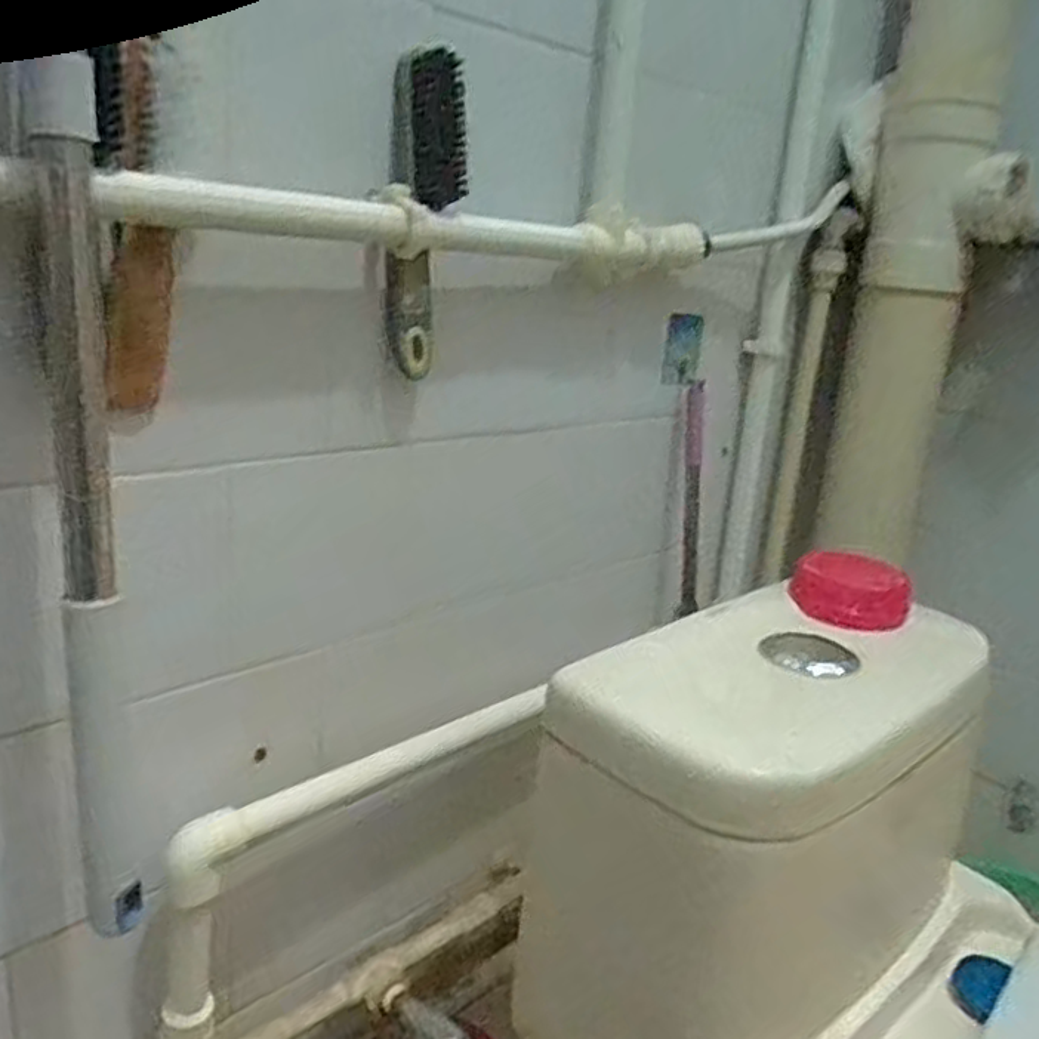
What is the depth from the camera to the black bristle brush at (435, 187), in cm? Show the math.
Edge pixels: (435, 46), (420, 379)
True span across the view ≈ 22.7 cm
Span in the image = √((435 − 420)² + (379 − 46)²) = 333 px
Focal length ≈ 900 px
Depth = focal length × true span ÷ span in the image = 900 × 22.7 ÷ 333 = 61.4 cm
